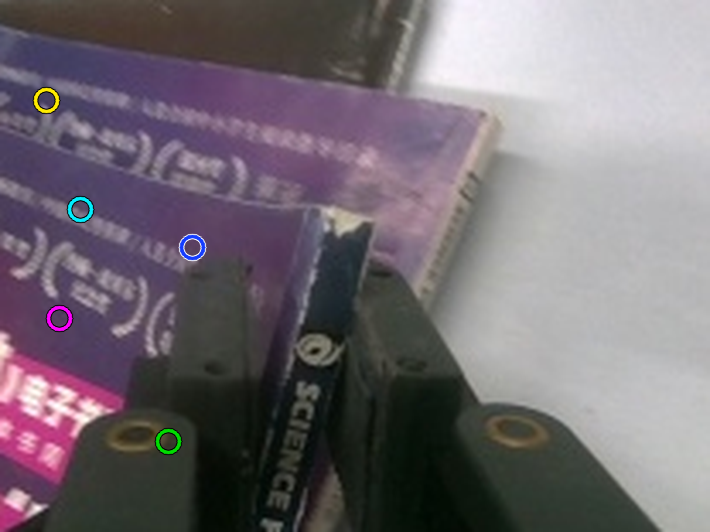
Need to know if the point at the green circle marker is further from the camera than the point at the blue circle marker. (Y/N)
N
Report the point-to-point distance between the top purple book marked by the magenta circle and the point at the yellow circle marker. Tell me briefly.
It comes to 7.1 cm.
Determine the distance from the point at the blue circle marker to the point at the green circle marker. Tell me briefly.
That's roughly 9.7 cm.
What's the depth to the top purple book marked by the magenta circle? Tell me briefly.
Its depth is about 17.0 cm.
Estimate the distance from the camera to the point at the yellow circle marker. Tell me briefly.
Estimated at 20.1 cm.
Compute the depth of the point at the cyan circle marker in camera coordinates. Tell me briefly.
It's 17.7 cm away.
